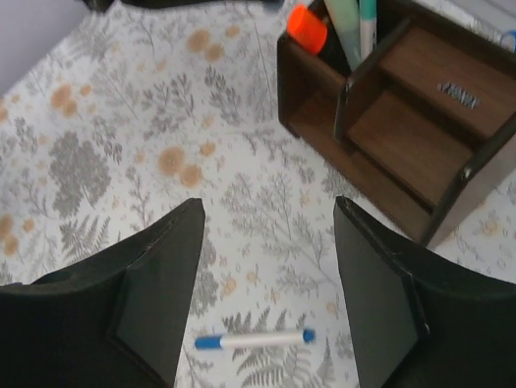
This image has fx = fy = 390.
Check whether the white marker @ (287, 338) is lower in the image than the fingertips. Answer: yes
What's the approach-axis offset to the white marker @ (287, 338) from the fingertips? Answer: 1.9cm
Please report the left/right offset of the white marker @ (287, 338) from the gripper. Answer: right: 1.6cm
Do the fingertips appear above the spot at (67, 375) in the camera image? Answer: yes
